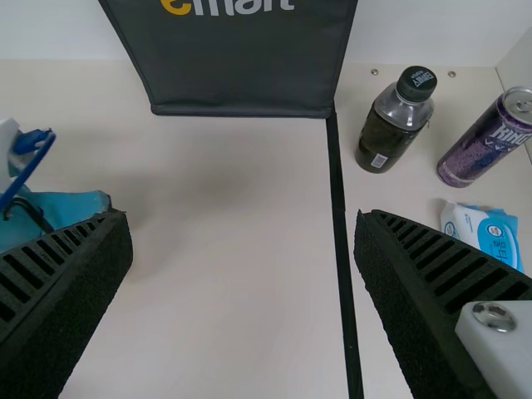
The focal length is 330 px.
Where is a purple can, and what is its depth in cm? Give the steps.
Location: (503, 128)
Edge pixels: (475, 122), (506, 154)
Size in the image = sqrt((506 - 475)^2 + (154 - 122)^2) = 45 px
Real size ≈ 5.5 cm
Depth = focal length * real size / size in the image = 330 * 5.5 / 45 = 40.3 cm
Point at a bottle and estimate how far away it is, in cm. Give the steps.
Location: (403, 108)
Edge pixels: (374, 102), (416, 134)
Size in the image = sqrt((416 - 374)^2 + (134 - 102)^2) = 53 px
Real size ≈ 6.7 cm
Depth = focal length * real size / size in the image = 330 * 6.7 / 53 = 41.7 cm
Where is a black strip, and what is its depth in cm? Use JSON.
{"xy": [353, 370], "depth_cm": 38.9}
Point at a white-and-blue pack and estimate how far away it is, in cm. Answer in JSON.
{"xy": [488, 230], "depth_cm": 42.2}
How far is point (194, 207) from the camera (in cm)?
47.6
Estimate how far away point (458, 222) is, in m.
0.443
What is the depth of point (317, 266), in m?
0.444
